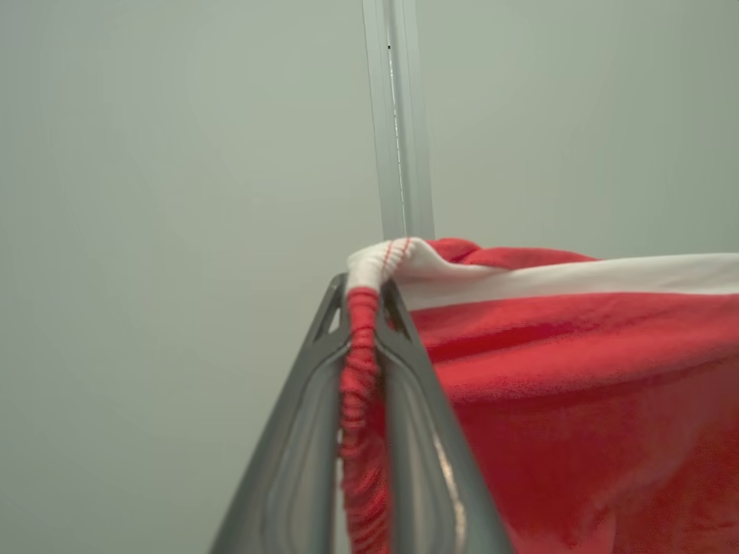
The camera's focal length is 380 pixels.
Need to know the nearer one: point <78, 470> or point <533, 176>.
point <78, 470>

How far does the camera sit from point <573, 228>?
about 51.0 centimetres

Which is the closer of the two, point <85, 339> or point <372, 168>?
point <85, 339>

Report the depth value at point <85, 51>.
about 36.3 centimetres

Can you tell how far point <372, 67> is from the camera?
about 43.2 centimetres

